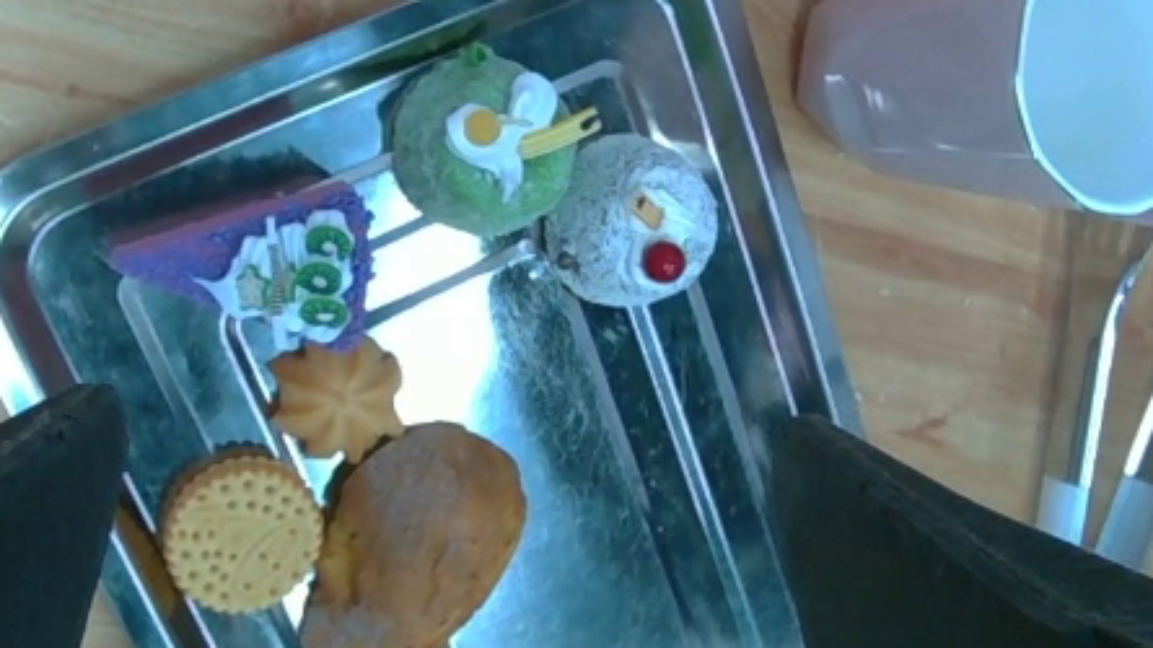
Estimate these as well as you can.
### In standard pixel coordinates, does the purple cake @ (265, 260) have a smaller x-coordinate than the green cake @ (480, 198)?
yes

### Would moving the purple cake @ (265, 260) a bit to the left, as the camera sees it, bring it sideways closer to the green cake @ (480, 198)?
no

